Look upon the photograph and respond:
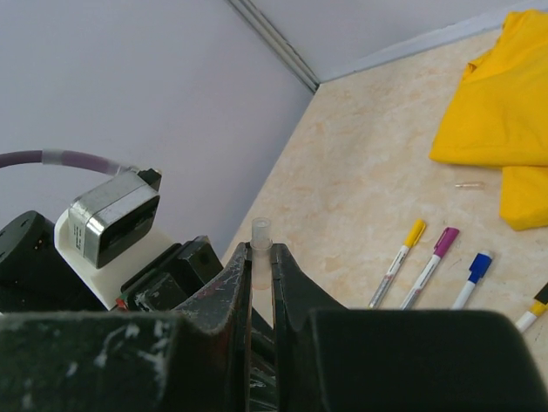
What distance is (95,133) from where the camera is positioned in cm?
68.3

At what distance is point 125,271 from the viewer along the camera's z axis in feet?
0.655

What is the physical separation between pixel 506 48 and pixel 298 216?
0.413m

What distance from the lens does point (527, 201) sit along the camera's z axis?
0.348 metres

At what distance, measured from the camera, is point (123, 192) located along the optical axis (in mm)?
180

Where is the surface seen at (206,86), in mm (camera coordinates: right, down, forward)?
(-158, -280, 805)

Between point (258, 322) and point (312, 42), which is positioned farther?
point (312, 42)

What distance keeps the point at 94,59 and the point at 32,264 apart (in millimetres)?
601

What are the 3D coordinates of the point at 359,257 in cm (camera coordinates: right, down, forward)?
(12.6, 7.7, 50.4)

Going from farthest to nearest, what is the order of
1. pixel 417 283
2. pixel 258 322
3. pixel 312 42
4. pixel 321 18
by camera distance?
pixel 312 42 > pixel 321 18 > pixel 417 283 > pixel 258 322

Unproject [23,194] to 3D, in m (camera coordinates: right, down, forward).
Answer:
(-0.464, -0.022, 0.625)

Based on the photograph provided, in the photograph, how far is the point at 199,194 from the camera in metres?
0.813

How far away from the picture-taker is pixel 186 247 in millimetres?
221

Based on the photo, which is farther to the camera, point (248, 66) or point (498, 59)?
point (248, 66)

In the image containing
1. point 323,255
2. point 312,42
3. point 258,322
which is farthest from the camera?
point 312,42

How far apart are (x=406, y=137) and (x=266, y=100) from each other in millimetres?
436

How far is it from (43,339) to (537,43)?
58.5cm

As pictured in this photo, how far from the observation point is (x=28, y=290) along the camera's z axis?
215 mm

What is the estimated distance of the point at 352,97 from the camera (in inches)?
30.09

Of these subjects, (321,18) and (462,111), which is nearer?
(462,111)

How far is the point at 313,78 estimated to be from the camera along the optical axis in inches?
37.52

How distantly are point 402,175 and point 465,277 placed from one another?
197 millimetres

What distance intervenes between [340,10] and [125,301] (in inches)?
29.86
